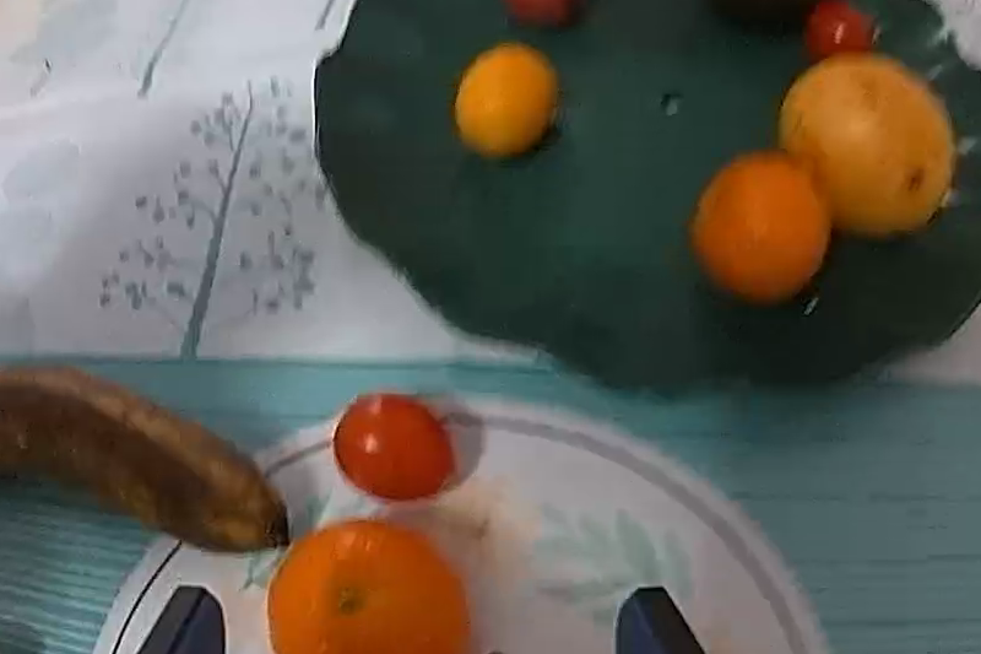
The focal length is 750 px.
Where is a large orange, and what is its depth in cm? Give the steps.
Pixel: (366, 607)
Edges: (270, 626), (468, 608)
Span in the image = √((468 - 270)² + (626 - 608)²) = 199 px
Physical span ≈ 4.4 cm
Distance = focal length × physical span / span in the image = 750 × 4.4 / 199 = 16.6 cm
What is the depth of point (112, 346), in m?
0.240
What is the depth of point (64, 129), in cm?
30.3
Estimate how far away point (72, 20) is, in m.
0.352
